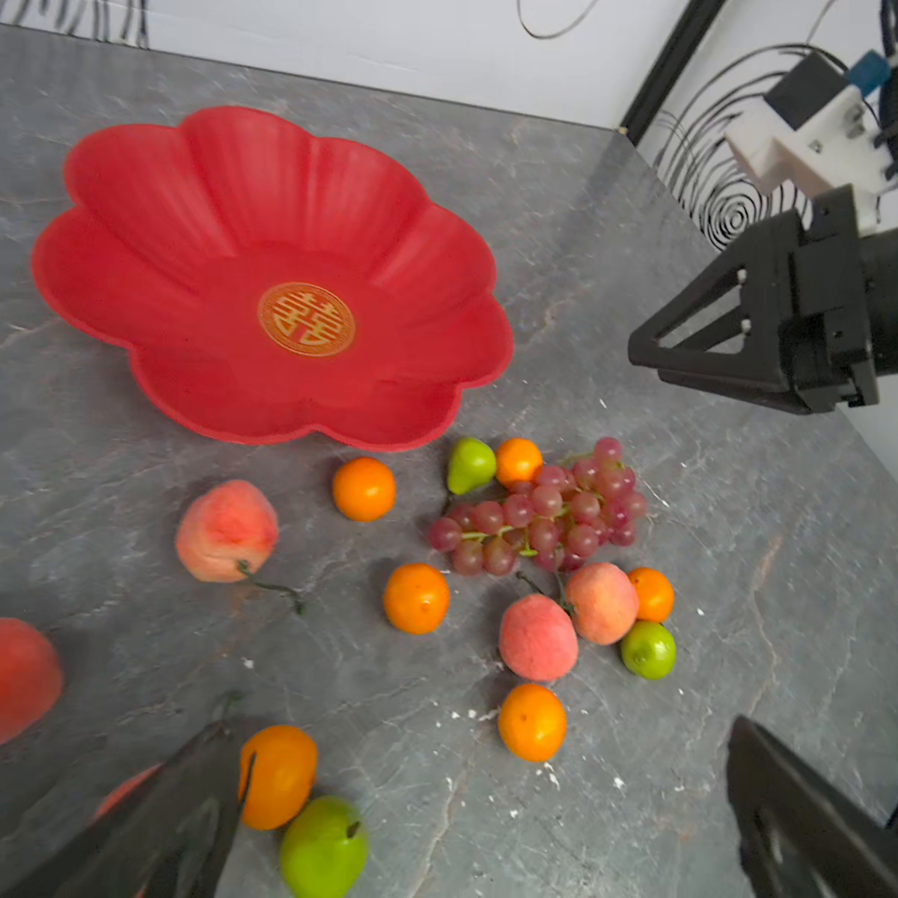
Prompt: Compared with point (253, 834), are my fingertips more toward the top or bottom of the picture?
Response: top

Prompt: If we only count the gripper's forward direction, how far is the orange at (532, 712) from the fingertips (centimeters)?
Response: about 10.1 centimeters

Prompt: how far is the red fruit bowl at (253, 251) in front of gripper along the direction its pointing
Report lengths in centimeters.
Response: about 30.6 centimeters

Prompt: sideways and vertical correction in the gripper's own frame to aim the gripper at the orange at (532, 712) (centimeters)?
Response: right by 2.4 centimeters, down by 12.1 centimeters

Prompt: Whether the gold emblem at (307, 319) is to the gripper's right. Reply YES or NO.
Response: NO

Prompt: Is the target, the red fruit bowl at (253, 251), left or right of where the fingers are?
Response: left

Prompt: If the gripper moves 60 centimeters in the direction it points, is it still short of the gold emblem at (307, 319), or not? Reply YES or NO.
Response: NO

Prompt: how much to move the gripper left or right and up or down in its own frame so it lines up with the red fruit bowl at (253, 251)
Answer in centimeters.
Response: left by 15.4 centimeters, up by 5.1 centimeters

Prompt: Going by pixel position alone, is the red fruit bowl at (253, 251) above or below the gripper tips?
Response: above

